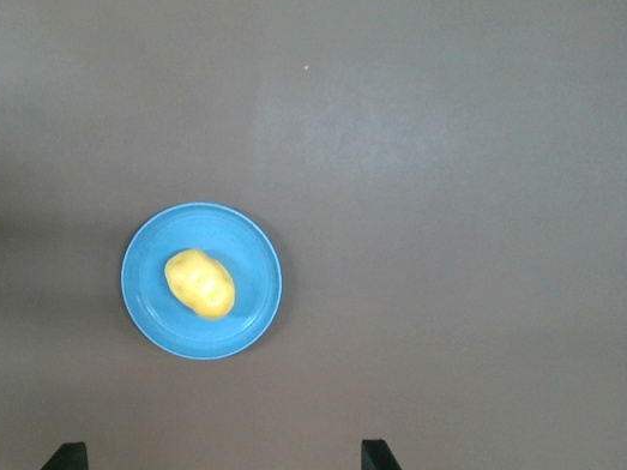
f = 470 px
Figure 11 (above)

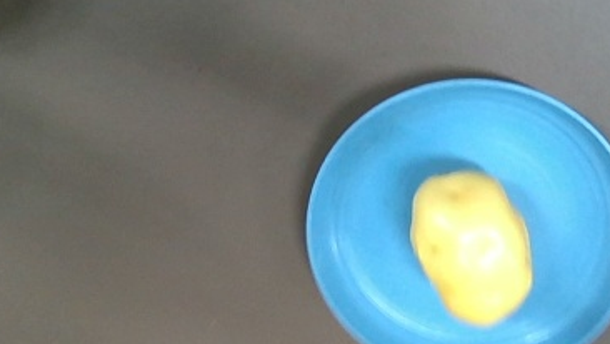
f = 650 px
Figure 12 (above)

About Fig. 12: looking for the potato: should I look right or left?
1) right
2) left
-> 1
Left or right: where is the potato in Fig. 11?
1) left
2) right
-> 1
